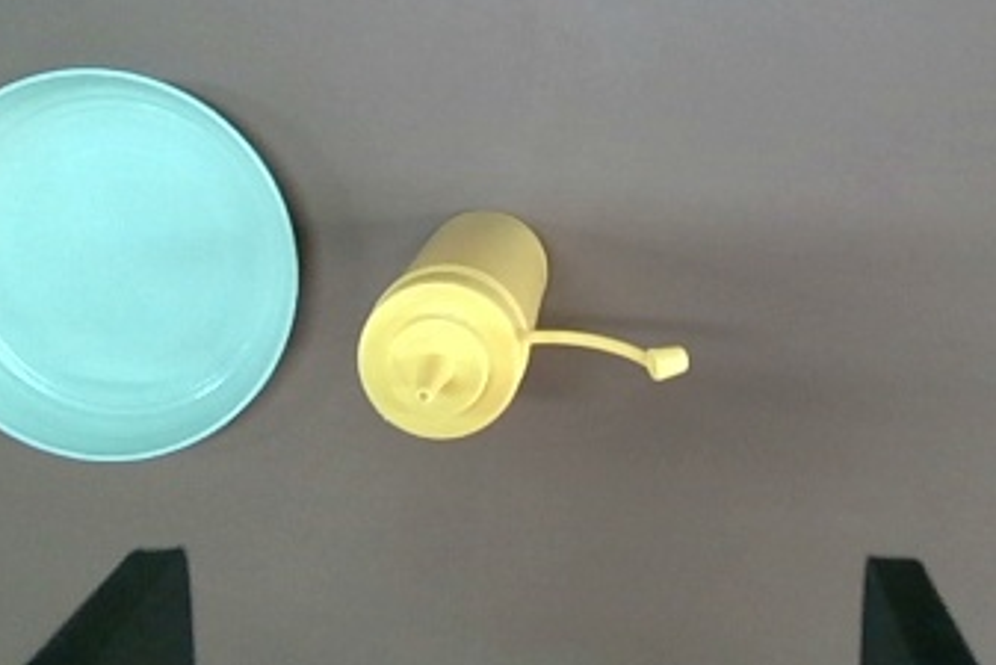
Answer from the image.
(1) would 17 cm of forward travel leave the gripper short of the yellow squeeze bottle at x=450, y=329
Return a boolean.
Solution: true
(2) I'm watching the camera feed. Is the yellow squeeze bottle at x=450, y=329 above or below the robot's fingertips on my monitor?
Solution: In the image, the yellow squeeze bottle at x=450, y=329 is above the robot's fingertips.
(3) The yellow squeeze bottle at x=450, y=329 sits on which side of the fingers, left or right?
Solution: Left, judging by the image.
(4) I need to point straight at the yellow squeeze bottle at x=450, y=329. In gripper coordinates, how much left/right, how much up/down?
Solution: Shift 4.6 cm left and 2.8 cm down.
